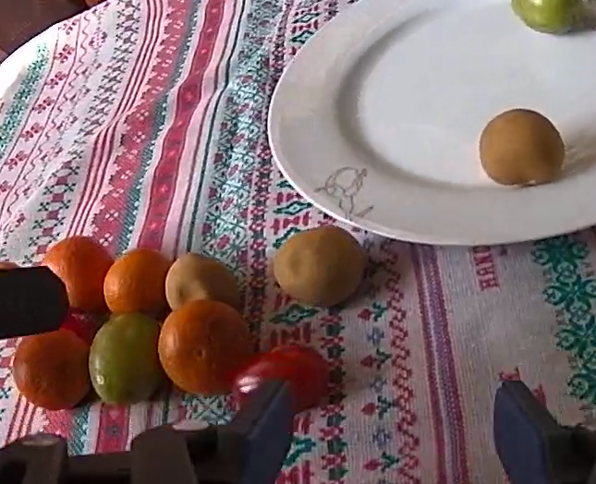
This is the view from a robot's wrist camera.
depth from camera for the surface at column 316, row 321 roughly 23.5 centimeters
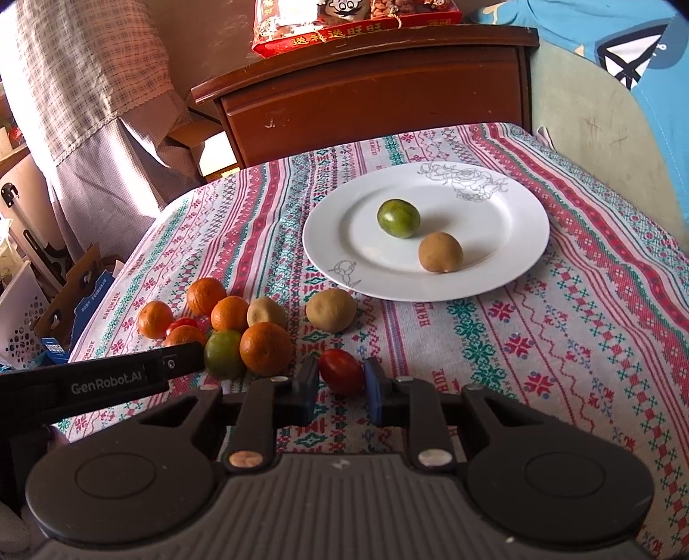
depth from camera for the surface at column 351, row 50 roughly 32.3 centimeters
